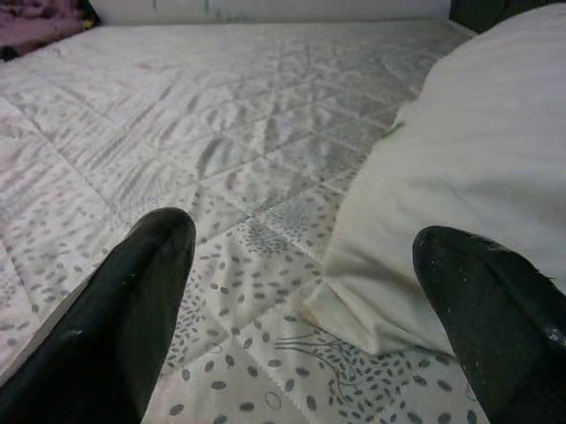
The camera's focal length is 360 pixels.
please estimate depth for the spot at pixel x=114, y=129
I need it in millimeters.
about 551 mm

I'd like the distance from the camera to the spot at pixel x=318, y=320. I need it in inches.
about 10.5 in

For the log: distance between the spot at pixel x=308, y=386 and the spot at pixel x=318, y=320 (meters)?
about 0.050 m

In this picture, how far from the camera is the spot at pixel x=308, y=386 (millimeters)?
about 227 mm

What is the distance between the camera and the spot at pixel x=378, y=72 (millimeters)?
about 773 mm

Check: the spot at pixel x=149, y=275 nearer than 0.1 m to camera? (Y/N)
Y

